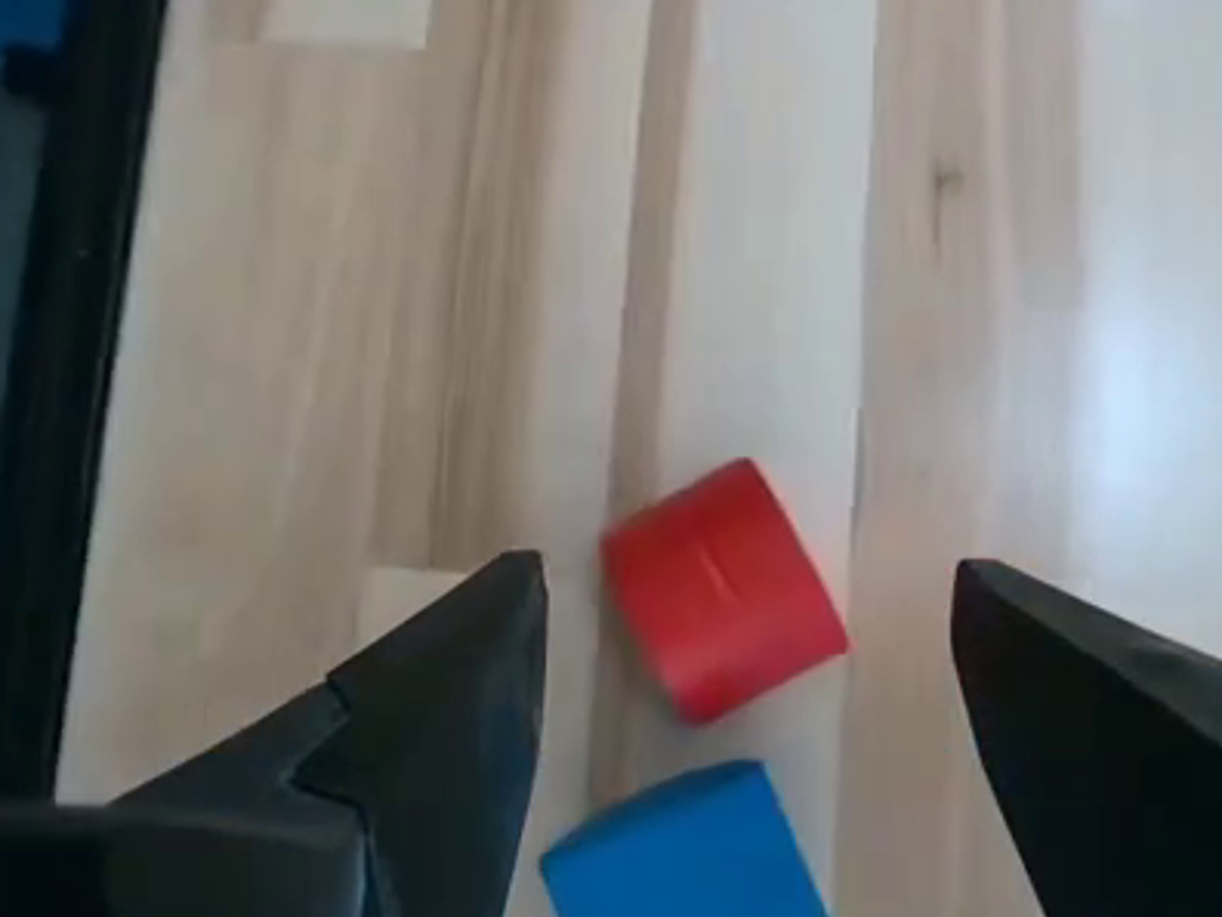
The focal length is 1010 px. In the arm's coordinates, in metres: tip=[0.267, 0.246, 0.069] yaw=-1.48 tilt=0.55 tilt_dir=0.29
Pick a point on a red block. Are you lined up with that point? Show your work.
Red block: pixel (723, 585)
Where the gripper would land: (764, 600)
Offset right in the picture: about -0.007 m
Offset up in the picture: about 0.002 m
Picture right, in the arm's axes = (cos(yaw), sin(yaw)) = (cos(-1.48), sin(-1.48)) = (0.091, -0.996)
Picture up, in the arm's axes = (-sin(yaw), cos(yaw)) = (0.996, 0.091)
Move = offset right * picture right + offset up * picture up = -0.007 * (0.091, -0.996) + 0.002 * (0.996, 0.091) = (0.001, 0.007) m
Goal = tip + move = (0.267, 0.246) + (0.001, 0.007) = (0.268, 0.253) m
Length of the move = sqrt(0.001^2 + 0.007^2) = 0.007 m
Lined up (within 0.02 m)? 0.007 < 0.02, so yes
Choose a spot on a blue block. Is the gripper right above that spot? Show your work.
Blue block: pixel (686, 869)
Where the gripper would land: (764, 600)
Offset right in the picture: about -0.013 m
Offset up in the picture: about -0.041 m
Picture right, in the arm's axes = (cos(yaw), sin(yaw)) = (cos(-1.48), sin(-1.48)) = (0.091, -0.996)
Picture up, in the arm's axes = (-sin(yaw), cos(yaw)) = (0.996, 0.091)
Move = offset right * picture right + offset up * picture up = -0.013 * (0.091, -0.996) + (-0.041) * (0.996, 0.091) = (-0.042, 0.009) m
Goal = tip + move = (0.267, 0.246) + (-0.042, 0.009) = (0.225, 0.255) m
Length of the move = sqrt((-0.042)^2 + 0.009^2) = 0.043 m
Lined up (within 0.02 m)? 0.043 >= 0.02, so no
